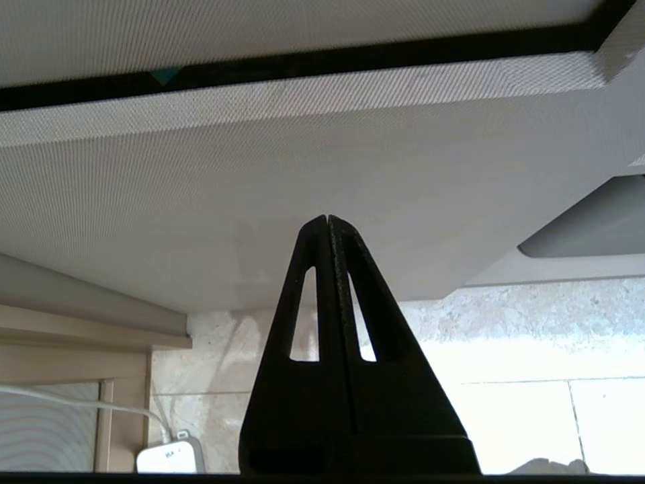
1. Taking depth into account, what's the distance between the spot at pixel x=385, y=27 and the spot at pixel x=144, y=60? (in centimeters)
Approximately 8.0 centimeters.
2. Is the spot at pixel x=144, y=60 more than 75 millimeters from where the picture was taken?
yes
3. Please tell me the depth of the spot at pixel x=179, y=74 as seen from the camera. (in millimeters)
About 155 millimeters from the camera.
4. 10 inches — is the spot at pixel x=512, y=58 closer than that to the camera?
yes
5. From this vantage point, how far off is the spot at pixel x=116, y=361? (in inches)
Roughly 25.7 inches.
